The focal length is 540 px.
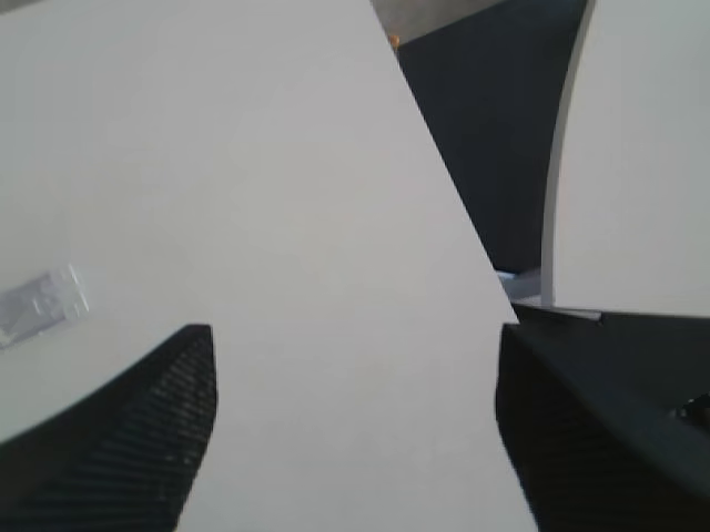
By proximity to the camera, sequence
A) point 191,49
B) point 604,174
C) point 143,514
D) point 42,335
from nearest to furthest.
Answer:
point 143,514, point 42,335, point 191,49, point 604,174

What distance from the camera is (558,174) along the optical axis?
0.496 m

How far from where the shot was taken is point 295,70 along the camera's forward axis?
16.40 inches

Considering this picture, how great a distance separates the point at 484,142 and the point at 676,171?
66.7cm

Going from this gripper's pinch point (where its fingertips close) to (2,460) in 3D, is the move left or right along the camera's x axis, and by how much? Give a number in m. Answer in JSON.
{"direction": "left", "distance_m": 0.044}

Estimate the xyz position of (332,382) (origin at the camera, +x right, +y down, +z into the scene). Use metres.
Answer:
(-0.019, 0.096, 0.386)

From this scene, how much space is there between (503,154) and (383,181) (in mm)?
806

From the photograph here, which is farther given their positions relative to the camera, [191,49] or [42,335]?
[191,49]

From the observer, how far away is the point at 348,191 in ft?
1.337

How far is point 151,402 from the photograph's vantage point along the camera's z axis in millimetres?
88

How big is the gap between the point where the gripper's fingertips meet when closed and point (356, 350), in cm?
27.3

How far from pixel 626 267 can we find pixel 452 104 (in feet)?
2.477

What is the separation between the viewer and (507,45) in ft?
3.929

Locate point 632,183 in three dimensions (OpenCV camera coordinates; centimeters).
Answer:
(25.0, -5.9, 49.7)

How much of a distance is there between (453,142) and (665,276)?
71.3 cm

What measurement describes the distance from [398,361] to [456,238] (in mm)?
102

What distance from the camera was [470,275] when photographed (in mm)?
408

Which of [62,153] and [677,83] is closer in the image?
[62,153]

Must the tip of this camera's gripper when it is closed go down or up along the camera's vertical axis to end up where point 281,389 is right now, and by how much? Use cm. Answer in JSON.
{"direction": "down", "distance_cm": 7.4}

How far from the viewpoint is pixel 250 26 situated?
41.7cm

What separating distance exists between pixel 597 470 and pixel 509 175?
1.120 m

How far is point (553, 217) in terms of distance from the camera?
1.610 feet

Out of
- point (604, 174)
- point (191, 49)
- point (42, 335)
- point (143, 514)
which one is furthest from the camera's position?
point (604, 174)

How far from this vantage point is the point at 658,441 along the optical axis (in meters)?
0.073

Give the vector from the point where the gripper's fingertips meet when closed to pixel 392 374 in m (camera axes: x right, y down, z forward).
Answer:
(0.025, 0.066, 0.269)

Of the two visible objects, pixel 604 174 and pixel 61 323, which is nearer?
pixel 61 323

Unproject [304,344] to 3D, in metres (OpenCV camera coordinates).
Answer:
(-0.039, 0.069, 0.388)
